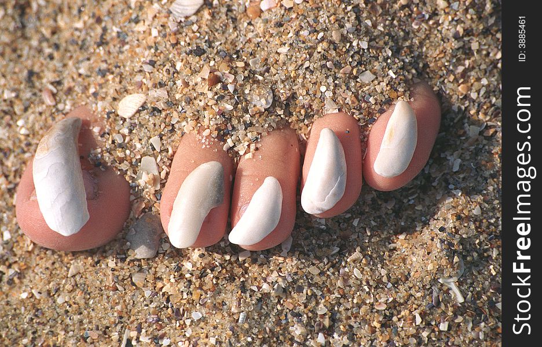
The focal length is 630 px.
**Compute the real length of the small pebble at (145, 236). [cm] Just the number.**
1.1

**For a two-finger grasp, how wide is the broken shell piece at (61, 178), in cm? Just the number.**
1.1

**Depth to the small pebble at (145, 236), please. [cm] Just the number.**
15.1

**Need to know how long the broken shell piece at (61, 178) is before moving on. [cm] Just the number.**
2.5

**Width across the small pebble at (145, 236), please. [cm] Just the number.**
0.8

